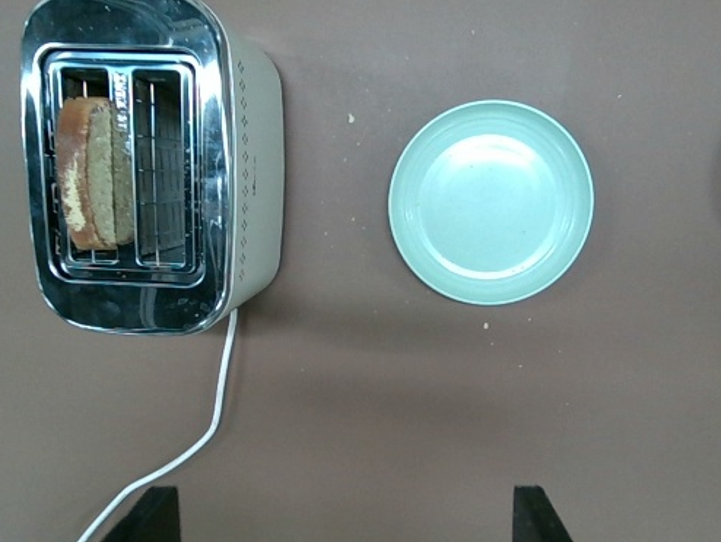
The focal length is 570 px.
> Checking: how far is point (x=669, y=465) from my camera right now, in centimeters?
59.7 centimeters.
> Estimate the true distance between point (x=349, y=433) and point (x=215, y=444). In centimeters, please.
15.5 centimeters.
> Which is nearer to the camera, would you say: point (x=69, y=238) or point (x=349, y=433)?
Point (x=69, y=238).
